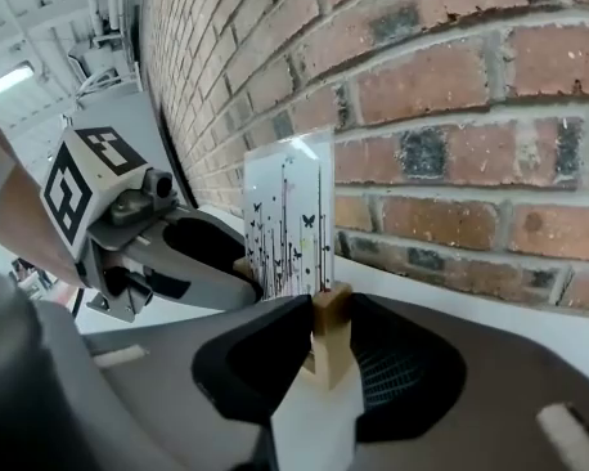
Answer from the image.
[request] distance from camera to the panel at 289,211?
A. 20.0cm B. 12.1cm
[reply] B
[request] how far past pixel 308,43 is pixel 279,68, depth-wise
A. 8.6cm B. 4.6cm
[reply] B
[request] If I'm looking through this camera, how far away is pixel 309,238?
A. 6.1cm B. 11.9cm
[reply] B
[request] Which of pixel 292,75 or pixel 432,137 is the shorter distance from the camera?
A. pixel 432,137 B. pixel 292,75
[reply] A
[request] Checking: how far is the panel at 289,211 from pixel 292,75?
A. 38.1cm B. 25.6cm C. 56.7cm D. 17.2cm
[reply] D
